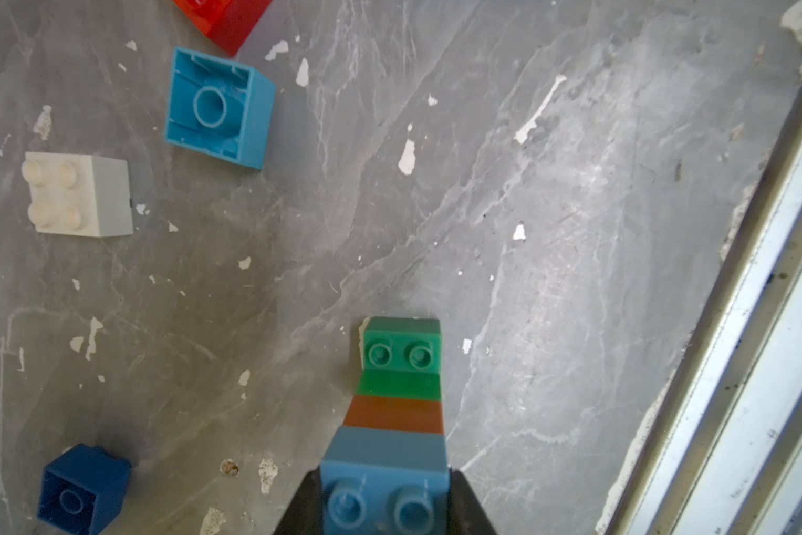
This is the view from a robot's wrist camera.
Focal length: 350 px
**Question:** To point the jaws dead-on at the red brick at [225, 8], how much should they move horizontally and vertically in the gripper's own frame, in m? Just the number. Use signs: + is right and down.
**Answer:** -0.054, -0.116

**Question:** From where this photo was taken, how far away is the red brick at [225, 8], in m? Just the number.
**Answer:** 0.125

